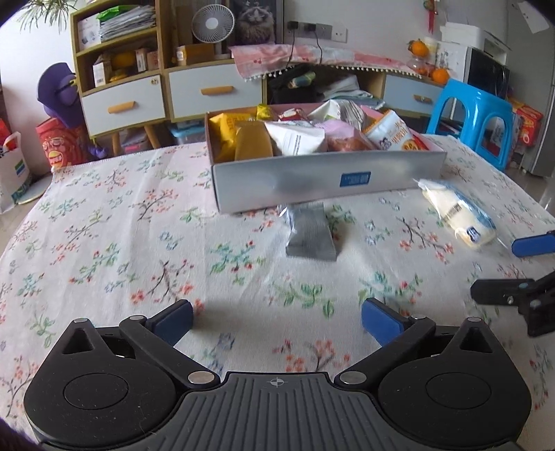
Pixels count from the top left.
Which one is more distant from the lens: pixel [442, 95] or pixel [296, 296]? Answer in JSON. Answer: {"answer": "pixel [442, 95]"}
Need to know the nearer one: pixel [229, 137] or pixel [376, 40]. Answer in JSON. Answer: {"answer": "pixel [229, 137]"}
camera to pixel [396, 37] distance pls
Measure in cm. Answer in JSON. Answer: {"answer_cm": 98.0}
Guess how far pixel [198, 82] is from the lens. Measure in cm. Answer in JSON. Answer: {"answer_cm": 81.9}
